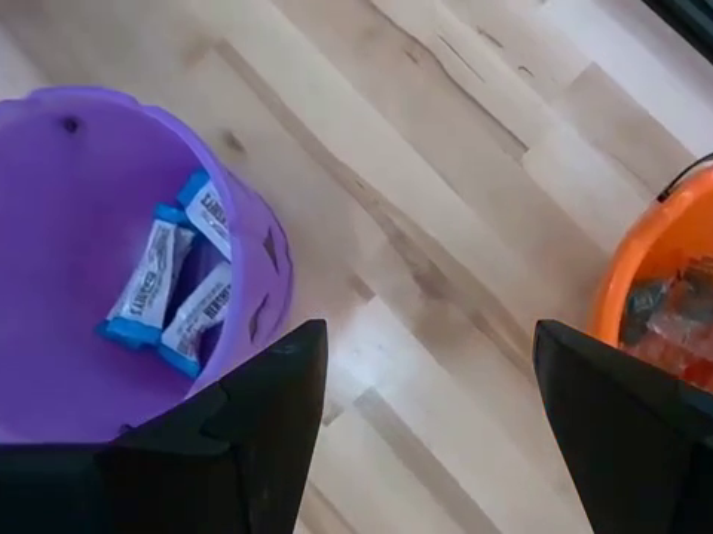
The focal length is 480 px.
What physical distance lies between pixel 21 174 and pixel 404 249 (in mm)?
228

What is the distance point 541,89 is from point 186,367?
31.0cm

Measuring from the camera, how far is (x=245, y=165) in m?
0.362

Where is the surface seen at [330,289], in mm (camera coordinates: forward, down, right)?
(343, 16, -17)

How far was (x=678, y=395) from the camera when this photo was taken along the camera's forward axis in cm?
6.7

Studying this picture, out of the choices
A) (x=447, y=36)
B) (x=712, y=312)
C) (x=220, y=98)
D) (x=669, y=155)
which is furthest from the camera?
(x=220, y=98)

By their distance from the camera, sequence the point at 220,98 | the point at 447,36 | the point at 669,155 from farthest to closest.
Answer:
the point at 220,98 → the point at 447,36 → the point at 669,155

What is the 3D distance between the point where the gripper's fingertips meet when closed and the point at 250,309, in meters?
0.142

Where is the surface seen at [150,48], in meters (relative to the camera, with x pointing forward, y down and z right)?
(0.384, -0.169, -0.158)

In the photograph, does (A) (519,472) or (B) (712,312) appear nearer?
(B) (712,312)

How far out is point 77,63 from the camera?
39.5 cm

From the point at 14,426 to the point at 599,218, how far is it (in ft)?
1.142

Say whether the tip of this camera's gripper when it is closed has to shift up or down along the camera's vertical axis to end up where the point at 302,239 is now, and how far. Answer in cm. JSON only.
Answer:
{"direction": "up", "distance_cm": 3.7}

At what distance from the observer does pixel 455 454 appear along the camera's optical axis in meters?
0.320

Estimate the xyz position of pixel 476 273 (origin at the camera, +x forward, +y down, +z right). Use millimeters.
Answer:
(324, 4, 82)

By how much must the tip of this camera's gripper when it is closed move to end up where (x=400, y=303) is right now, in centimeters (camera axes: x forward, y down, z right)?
(22.5, 0.7, 1.1)

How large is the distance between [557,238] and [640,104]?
4.22 inches

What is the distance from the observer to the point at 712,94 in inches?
11.82

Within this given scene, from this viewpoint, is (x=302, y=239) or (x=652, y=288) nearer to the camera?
(x=652, y=288)

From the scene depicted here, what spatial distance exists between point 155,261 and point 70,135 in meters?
0.096

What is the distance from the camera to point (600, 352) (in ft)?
0.275

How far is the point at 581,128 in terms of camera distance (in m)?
0.316

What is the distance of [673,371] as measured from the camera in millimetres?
262

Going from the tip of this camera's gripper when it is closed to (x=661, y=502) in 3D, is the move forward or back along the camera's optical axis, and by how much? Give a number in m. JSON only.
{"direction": "back", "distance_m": 0.045}

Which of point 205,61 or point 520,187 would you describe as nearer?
point 520,187

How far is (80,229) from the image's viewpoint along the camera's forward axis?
0.333m

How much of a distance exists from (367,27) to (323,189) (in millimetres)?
124
